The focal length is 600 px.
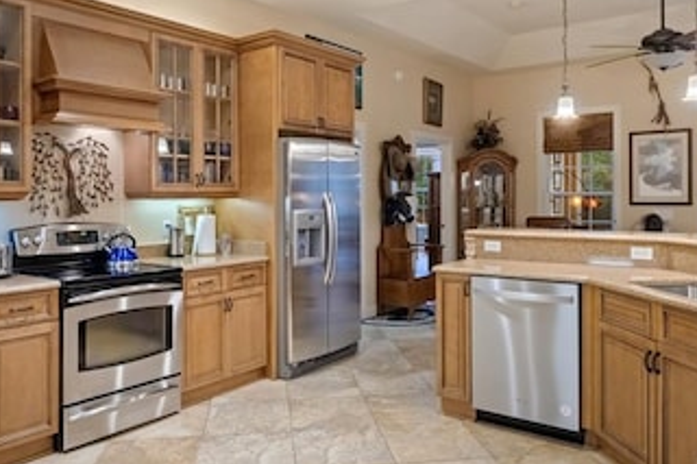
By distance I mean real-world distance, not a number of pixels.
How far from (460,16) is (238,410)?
16.0ft

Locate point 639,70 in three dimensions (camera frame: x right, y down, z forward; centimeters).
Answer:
(336, -188, 689)

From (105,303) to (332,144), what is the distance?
7.07 ft

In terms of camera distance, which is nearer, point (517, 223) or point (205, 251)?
point (205, 251)

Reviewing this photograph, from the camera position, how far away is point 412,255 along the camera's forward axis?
6275 millimetres

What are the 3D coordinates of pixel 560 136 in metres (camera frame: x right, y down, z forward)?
(2.65, -1.22, 7.47)

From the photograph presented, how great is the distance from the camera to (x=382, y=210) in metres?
6.32

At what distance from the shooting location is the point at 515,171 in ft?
25.3

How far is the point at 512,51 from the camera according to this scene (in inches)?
293

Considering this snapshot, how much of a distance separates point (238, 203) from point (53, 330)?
1.80 m

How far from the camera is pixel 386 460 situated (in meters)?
3.11

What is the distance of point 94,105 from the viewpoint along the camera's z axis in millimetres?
3447

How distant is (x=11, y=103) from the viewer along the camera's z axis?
328 centimetres

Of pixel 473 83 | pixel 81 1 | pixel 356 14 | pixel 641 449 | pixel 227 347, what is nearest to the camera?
pixel 641 449

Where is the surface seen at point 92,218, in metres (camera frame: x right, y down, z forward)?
(-1.66, -0.09, 3.83)

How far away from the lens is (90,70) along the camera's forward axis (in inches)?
135

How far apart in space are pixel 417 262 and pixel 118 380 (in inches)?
148

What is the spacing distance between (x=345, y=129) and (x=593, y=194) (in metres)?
3.76

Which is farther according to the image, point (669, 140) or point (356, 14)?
point (669, 140)

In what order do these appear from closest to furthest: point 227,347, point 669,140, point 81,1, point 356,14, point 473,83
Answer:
point 81,1 → point 227,347 → point 356,14 → point 669,140 → point 473,83

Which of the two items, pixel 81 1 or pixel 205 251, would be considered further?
pixel 205 251

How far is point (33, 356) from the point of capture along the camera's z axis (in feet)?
9.90

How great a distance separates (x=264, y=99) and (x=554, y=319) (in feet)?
8.26
